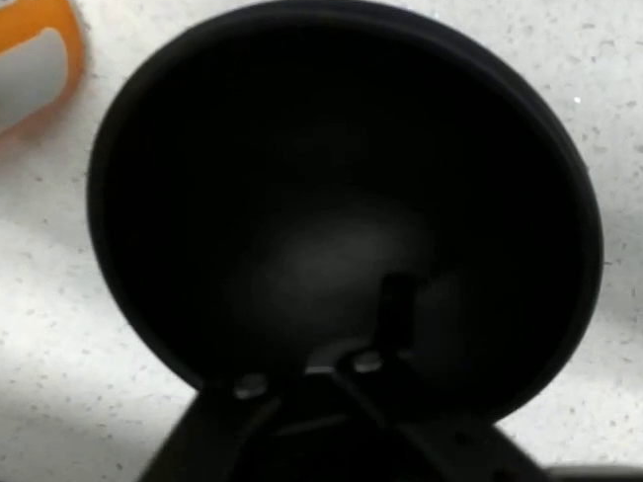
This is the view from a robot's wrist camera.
### distance camera the surface at (35, 364)
[cm] Just the number.
31.0

### distance from camera to the surface at (47, 214) in cm? Just the number.
26.7

### Compute the depth of the surface at (110, 306) in camera coordinates. [cm] Just the number.
28.3

